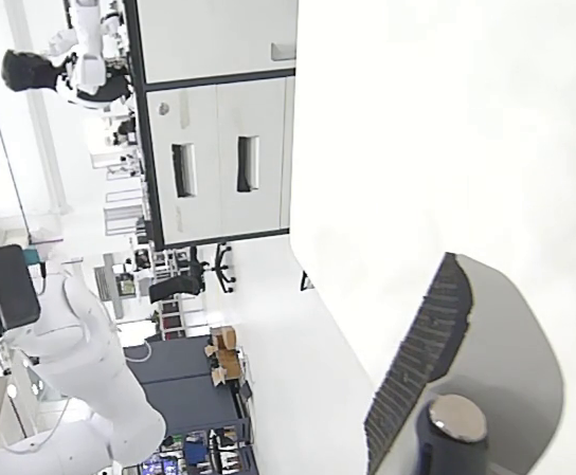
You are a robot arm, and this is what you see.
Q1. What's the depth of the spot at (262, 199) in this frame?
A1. About 1074 millimeters.

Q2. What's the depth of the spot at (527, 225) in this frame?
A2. About 343 millimeters.

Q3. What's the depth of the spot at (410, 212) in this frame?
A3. About 480 millimeters.

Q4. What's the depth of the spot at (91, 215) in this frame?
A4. About 5674 millimeters.

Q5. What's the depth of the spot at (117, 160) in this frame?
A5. About 5627 millimeters.

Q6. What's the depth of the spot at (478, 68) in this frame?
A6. About 372 millimeters.

